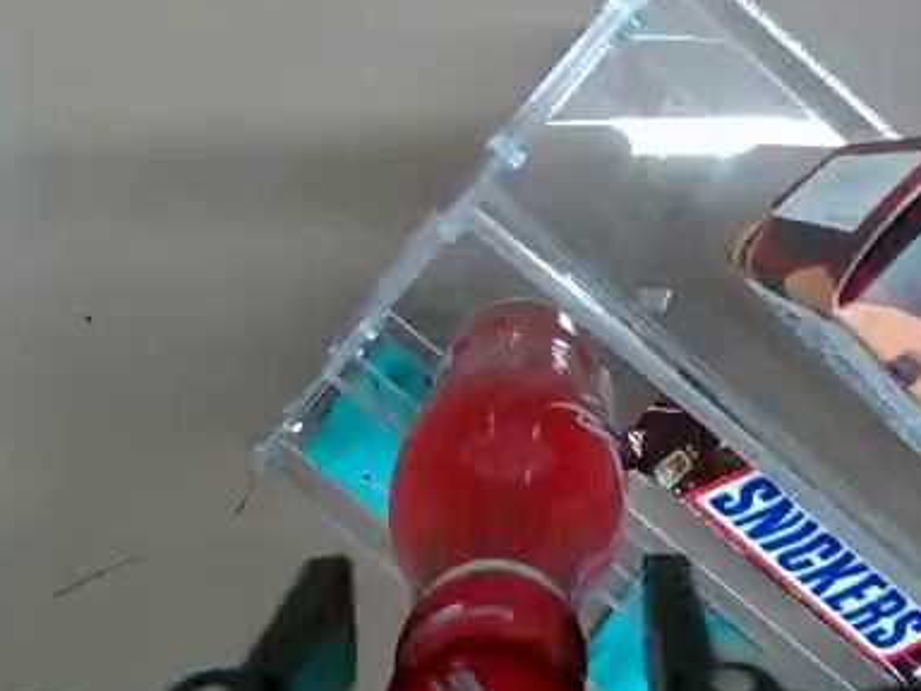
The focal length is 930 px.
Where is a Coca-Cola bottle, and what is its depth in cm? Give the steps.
Position in the image: (504, 500)
Edges: (393, 550), (614, 553)
Apparent size = √((614 − 393)² + (553 − 550)²) = 221 px
Actual size ≈ 4.2 cm
Depth = focal length × actual size ÷ apparent size = 930 × 4.2 ÷ 221 = 17.7 cm
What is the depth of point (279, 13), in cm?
36.5
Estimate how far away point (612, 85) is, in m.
0.221
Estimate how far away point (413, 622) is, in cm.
13.4
